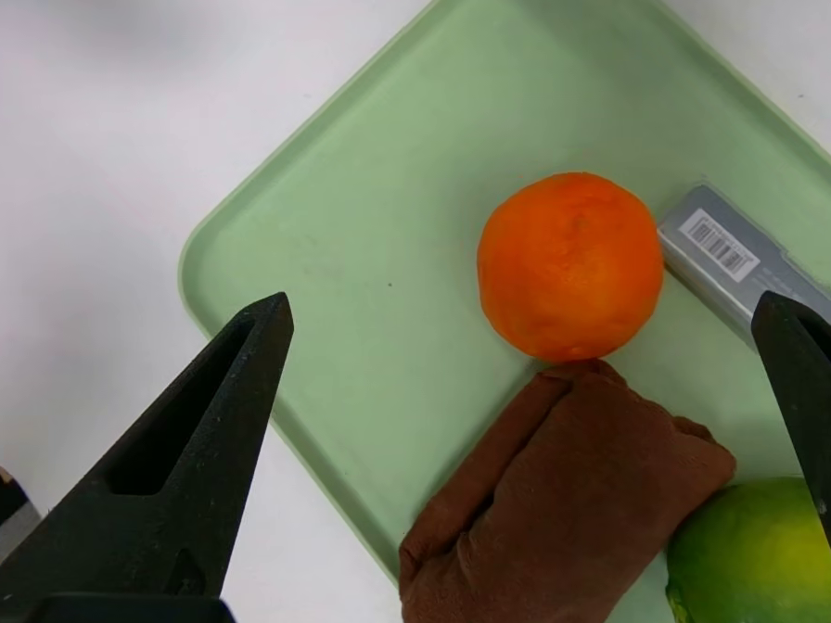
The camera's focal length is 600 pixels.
Question: What camera-frame translation would place the tray at (527,89) exactly where the orange fruit at (568,253) is (left/right, up/down, forward/back)?
1) right: 6 millimeters, then up: 93 millimeters, then back: 84 millimeters
2) right: 6 millimeters, then down: 93 millimeters, then back: 84 millimeters
Answer: 2

Question: Is the orange fruit at (568,253) more than 50 millimeters in width?
1) Yes
2) No
Answer: 1

